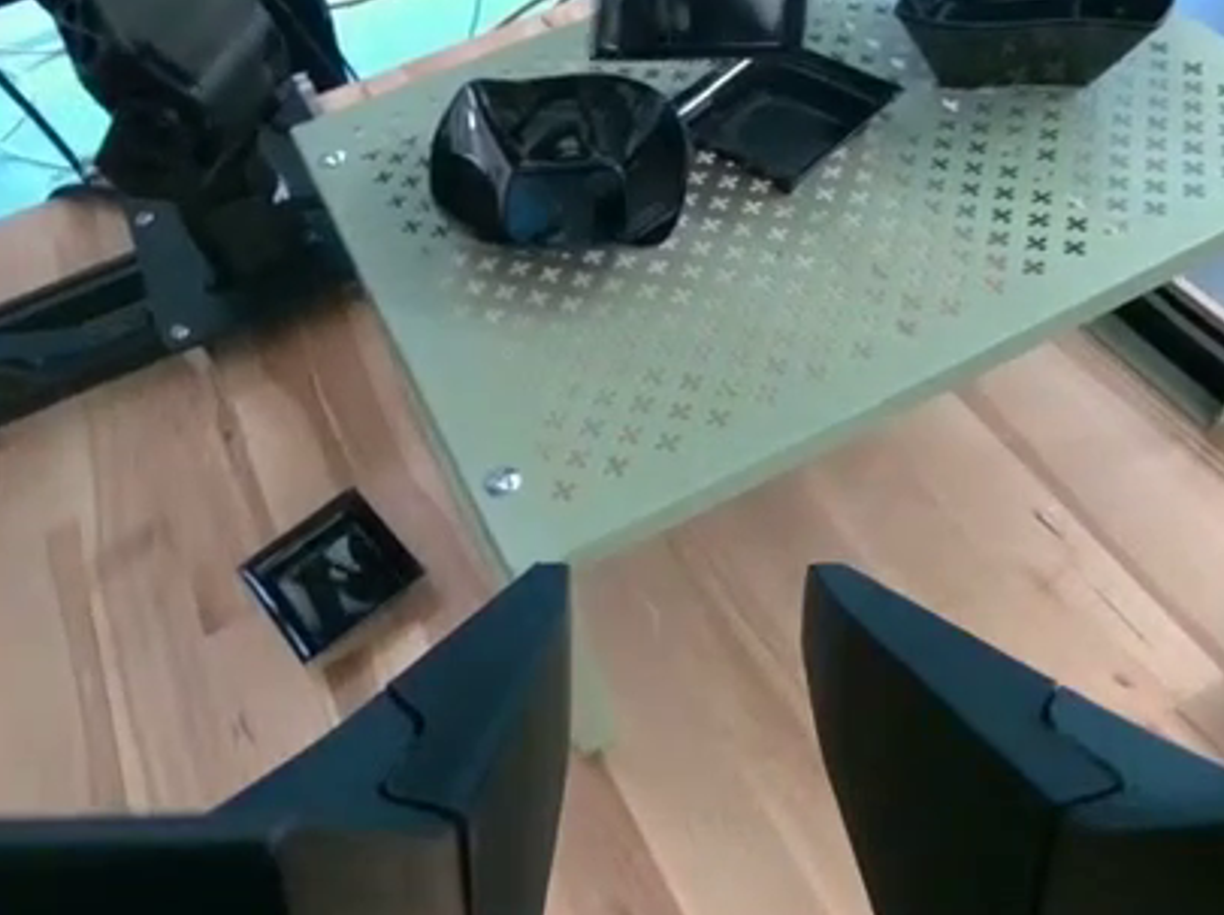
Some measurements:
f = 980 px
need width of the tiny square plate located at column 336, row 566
I'd put it at 6.2 cm.
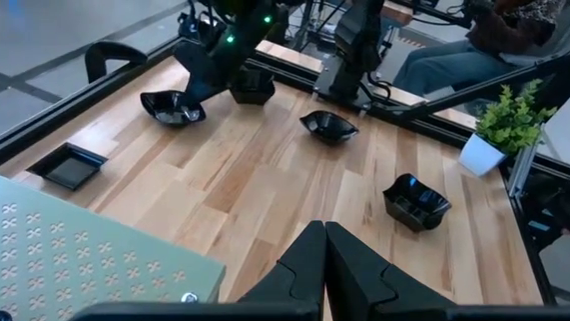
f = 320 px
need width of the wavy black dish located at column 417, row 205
I'd put it at 8.7 cm.
